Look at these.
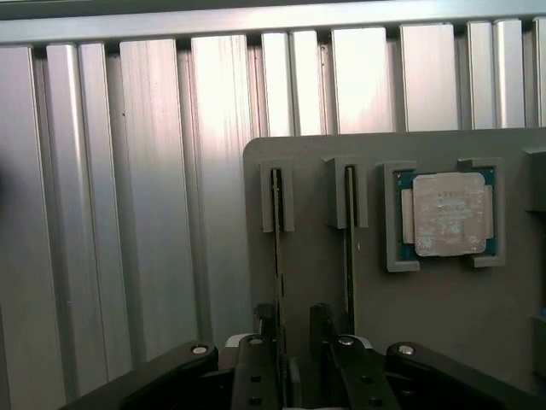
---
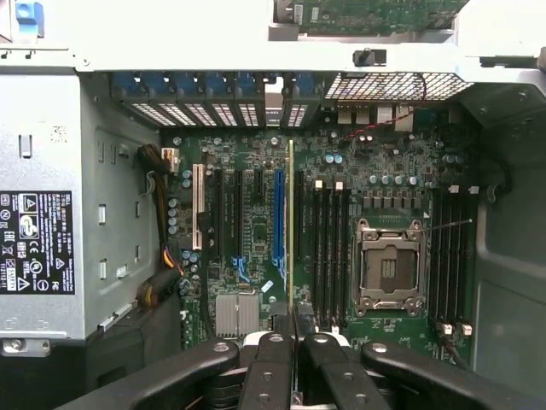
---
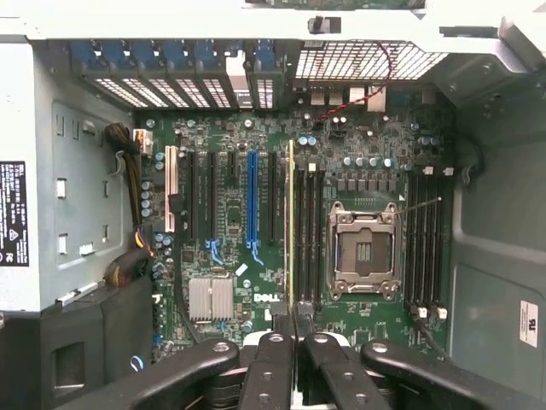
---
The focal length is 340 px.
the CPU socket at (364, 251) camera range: 0.346 metres
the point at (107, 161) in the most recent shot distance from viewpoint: 0.293 metres
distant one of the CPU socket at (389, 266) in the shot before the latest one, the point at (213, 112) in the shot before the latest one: the CPU socket at (389, 266) in the shot before the latest one
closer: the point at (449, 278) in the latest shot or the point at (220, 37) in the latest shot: the point at (220, 37) in the latest shot
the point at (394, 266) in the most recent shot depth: 0.348 metres
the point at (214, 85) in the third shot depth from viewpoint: 0.263 metres
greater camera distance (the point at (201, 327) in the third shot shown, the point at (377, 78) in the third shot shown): the point at (201, 327) in the third shot shown
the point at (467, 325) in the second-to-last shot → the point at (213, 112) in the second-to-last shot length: 0.323 metres
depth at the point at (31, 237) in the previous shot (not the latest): 0.205 metres
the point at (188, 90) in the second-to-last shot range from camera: 0.234 metres
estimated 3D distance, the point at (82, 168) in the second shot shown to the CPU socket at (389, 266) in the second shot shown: 0.291 metres
